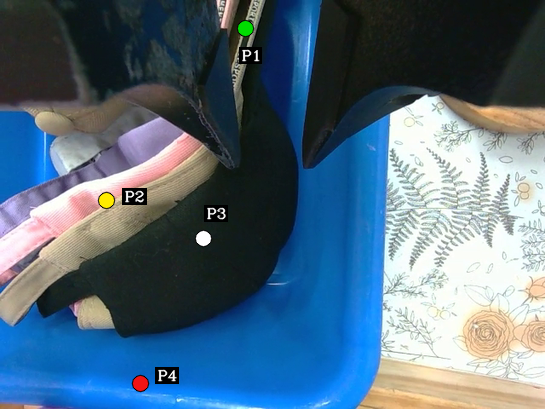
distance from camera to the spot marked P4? 172 mm
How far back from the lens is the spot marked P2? 156 mm
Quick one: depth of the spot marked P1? 153 mm
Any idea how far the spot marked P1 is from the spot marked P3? 101 mm
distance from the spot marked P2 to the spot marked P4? 97 mm
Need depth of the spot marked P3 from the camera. 164 mm
